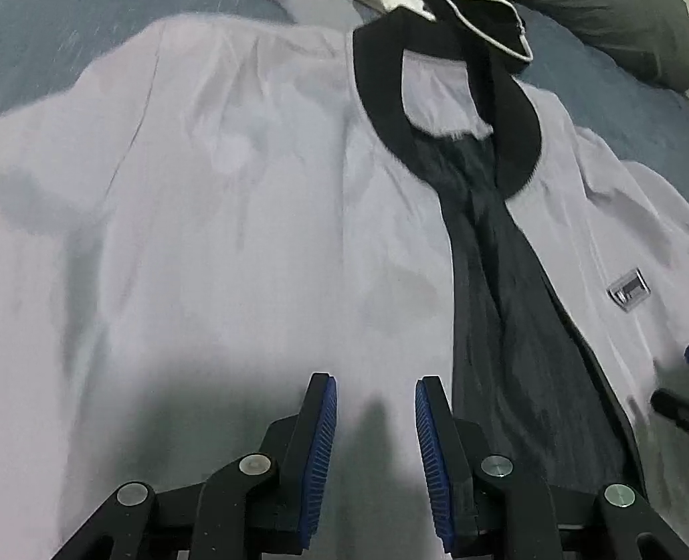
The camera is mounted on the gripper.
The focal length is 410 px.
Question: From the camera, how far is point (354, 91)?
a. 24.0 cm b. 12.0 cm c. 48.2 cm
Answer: a.

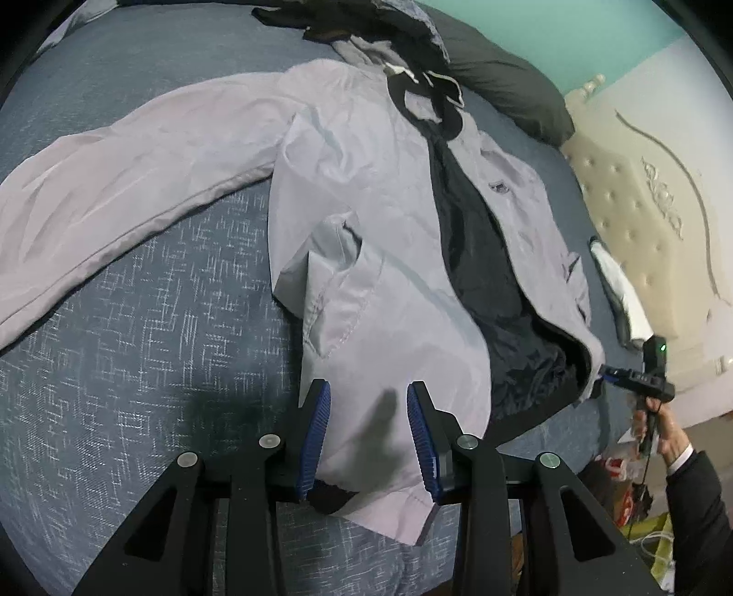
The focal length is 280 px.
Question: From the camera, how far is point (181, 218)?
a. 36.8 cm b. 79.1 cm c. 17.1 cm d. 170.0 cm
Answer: c.

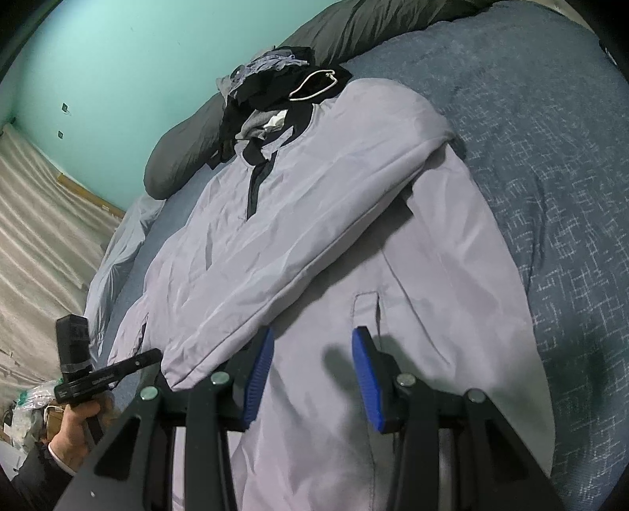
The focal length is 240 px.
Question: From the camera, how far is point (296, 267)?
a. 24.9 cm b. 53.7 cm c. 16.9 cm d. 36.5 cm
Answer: c.

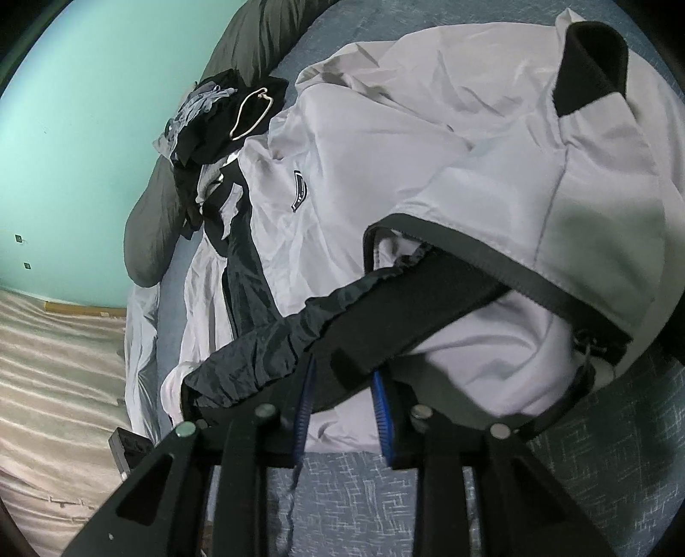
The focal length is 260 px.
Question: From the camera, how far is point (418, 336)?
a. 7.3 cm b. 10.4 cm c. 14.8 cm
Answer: b.

